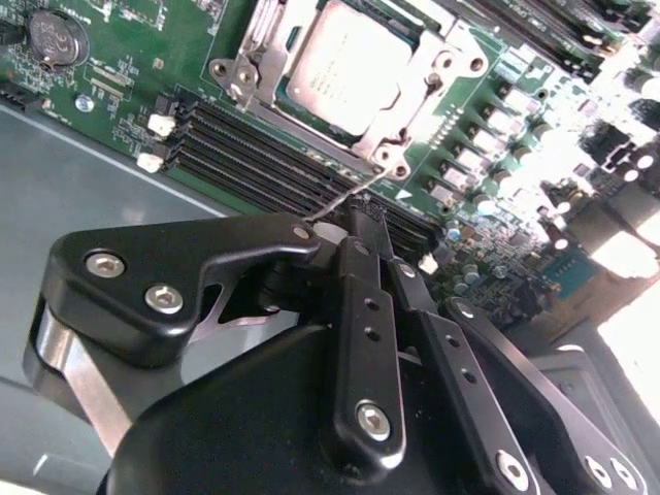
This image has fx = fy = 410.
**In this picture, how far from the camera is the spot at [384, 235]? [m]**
0.141 meters

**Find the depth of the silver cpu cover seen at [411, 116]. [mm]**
178 millimeters

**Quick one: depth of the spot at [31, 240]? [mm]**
148 millimeters

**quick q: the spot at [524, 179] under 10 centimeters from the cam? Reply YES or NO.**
NO

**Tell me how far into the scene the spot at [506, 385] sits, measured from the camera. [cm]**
9.9 centimeters

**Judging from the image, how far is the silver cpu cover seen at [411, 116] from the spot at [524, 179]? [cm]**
6.6 centimeters

